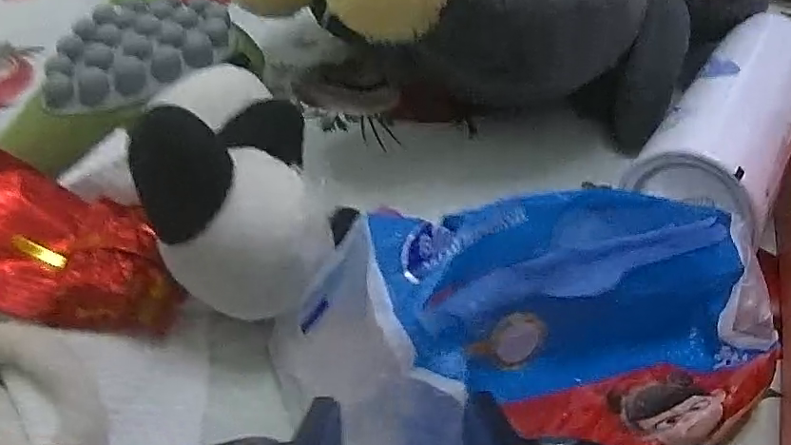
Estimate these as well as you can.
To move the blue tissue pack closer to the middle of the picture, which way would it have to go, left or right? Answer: left
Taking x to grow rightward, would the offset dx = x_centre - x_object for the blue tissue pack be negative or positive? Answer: negative
